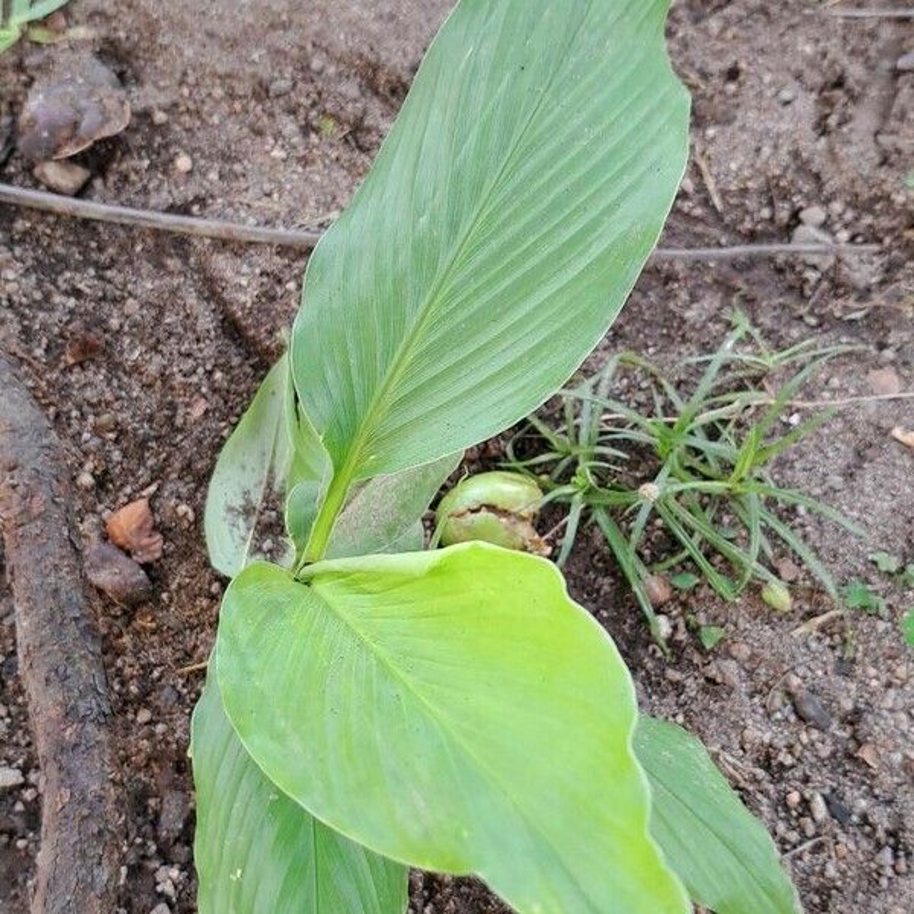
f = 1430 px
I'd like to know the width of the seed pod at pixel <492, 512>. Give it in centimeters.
Roughly 3.4 cm.
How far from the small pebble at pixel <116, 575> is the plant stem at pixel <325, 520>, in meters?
That's roughly 0.096 m.
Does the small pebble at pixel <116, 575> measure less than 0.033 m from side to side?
yes
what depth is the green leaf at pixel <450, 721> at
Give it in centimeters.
The green leaf at pixel <450, 721> sits about 35.6 cm away.
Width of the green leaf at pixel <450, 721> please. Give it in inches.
It's about 3.2 in across.
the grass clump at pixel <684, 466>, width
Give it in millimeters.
Just about 117 mm.
